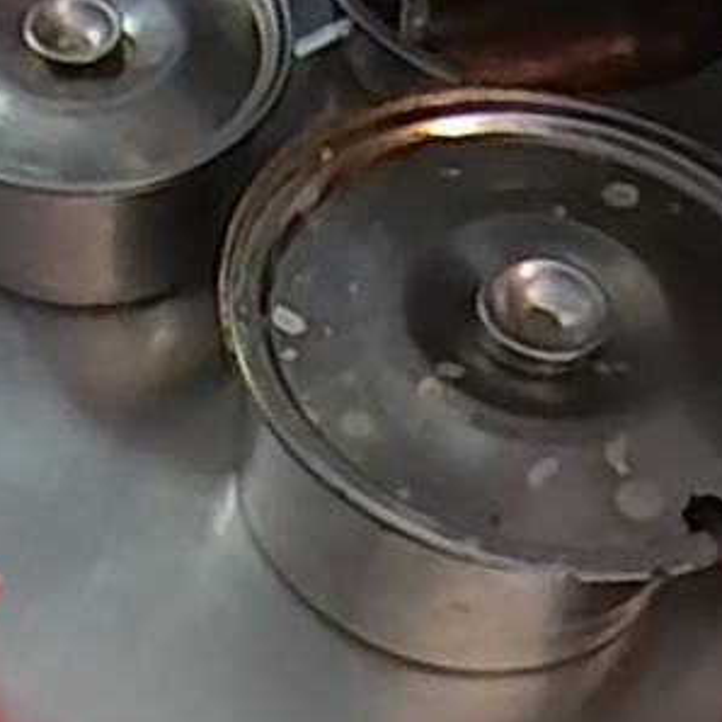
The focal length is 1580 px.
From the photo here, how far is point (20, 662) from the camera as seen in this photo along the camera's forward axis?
1.766 ft

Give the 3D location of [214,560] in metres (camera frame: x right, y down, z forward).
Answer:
(-0.054, 0.074, 0.584)

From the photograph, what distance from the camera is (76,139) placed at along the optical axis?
1.873ft

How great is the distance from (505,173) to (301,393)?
123 millimetres

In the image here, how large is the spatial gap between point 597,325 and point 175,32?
202mm

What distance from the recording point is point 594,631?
0.584 metres

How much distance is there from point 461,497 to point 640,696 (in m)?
0.276

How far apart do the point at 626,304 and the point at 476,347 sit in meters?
0.051

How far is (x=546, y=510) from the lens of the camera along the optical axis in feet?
1.562

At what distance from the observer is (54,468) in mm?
583

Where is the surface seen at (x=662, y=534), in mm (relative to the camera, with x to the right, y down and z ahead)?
(88, 51, 476)

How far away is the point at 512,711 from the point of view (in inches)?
24.12

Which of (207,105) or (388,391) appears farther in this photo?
(207,105)

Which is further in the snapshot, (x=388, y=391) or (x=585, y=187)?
(x=585, y=187)

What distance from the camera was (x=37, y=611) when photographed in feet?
1.807

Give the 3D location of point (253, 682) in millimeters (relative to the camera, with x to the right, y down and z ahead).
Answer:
(-38, 115, 561)

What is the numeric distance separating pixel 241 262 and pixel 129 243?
0.385ft

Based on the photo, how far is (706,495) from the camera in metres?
0.487

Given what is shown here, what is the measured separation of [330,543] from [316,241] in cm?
11.7

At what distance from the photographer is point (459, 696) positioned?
60.3 centimetres
